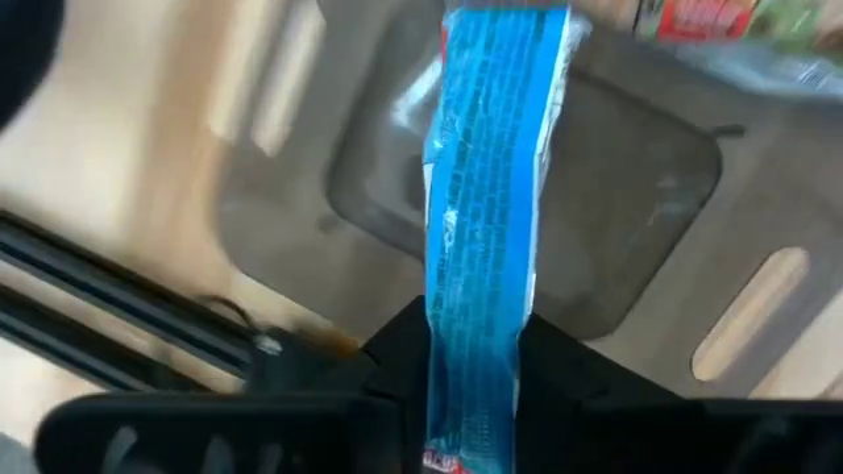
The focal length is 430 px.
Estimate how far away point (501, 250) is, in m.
0.084
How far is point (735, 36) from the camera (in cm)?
16.4
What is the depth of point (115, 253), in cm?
26.4
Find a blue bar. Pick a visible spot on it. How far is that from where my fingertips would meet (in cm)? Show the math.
Where the fingertips would meet: pixel (463, 316), depth ~ 11.0 cm
Blue bar: pixel (488, 224), depth ~ 8.5 cm
Forward = object depth - fingertip depth = 8.5 - 11.0 = -2.5 cm
Right of the fingertips ~ 0.2 cm
Down from the fingertips ~ -2.2 cm
Total distance = sqrt(forward**2 + right**2 + down**2) = sqrt((-2.5)**2 + 0.2**2 + (-2.2)**2) = 3.3 cm
